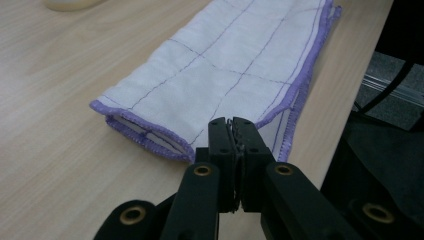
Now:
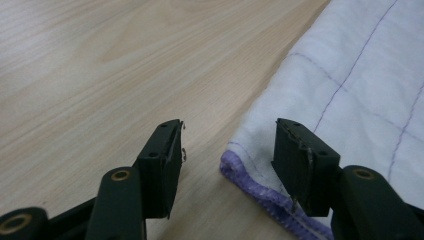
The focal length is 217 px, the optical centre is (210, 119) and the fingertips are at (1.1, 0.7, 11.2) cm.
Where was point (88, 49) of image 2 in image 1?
[16, 68]
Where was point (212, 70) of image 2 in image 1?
[115, 68]
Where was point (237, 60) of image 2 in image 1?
[135, 58]
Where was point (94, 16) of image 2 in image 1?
[22, 45]
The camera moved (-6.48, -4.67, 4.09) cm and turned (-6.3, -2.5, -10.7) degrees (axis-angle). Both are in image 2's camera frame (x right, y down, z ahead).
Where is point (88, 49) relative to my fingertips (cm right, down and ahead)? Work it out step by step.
Same point in image 1: (16, 68)
Lens distortion: small
With the camera's turn undone = (16, 68) rotated by (6.3, 2.5, 10.7) degrees = (40, 10)
Disparity in x = 40 - 88 = -48 px
Pixels from centre = 40 - 210 = -170 px
Depth = (focal length · move right - pixels from centre · move ahead) / disparity = (217 · (-6.48) - (-170) · 4.09) / (-48) = (-1406.16 - (-695.3)) / (-48) = -710.86 / (-48) = 14.8 cm
Right of the camera ≈ -8.4 cm
Down from the camera ≈ -4.9 cm
Offset = (right, down, depth) - fingertips = (-8.4, -4.9, 14.8) - (1.1, 0.7, 11.2) = (-9.5, -5.6, 3.6) cm
Between the fingers? no
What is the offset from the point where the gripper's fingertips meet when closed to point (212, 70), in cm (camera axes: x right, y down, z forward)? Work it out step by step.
Same point in image 1: (115, 68)
Lens distortion: small
With the camera's turn undone = (115, 68) rotated by (6.3, 2.5, 10.7) degrees = (136, 27)
Disparity in x = 136 - 212 = -76 px
Pixels from centre = 136 - 210 = -74 px
Depth = (focal length · move right - pixels from centre · move ahead) / disparity = (217 · (-6.48) - (-74) · 4.09) / (-76) = (-1406.16 - (-302.66)) / (-76) = -1103.5 / (-76) = 14.5 cm
Right of the camera = (x - centre x) · depth / focal length = (212 - 210) · 14.5 / 217 = 0.1 cm
Down from the camera = (y - centre y) · depth / focal length = (70 - 119) · 14.5 / 217 = -3.3 cm
Offset = (right, down, depth) - fingertips = (0.1, -3.3, 14.5) - (1.1, 0.7, 11.2) = (-1.0, -4.0, 3.3) cm
Between the fingers? no
